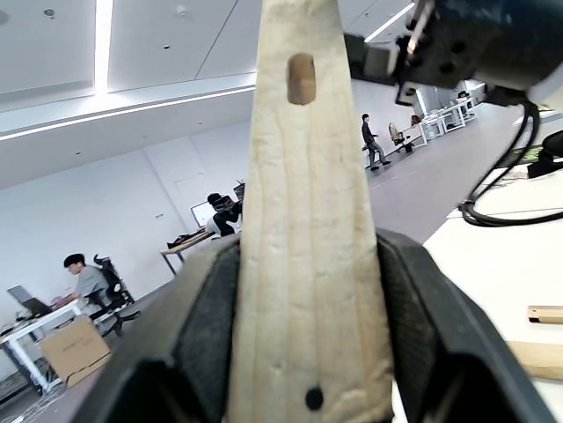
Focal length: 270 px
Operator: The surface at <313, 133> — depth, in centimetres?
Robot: About 9.0 centimetres.
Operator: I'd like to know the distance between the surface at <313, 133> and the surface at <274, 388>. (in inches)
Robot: About 3.0 inches, straight-line.
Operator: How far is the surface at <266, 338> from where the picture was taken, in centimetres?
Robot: 7.0 centimetres from the camera.
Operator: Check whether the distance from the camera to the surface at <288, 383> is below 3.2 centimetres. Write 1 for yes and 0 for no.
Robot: 0
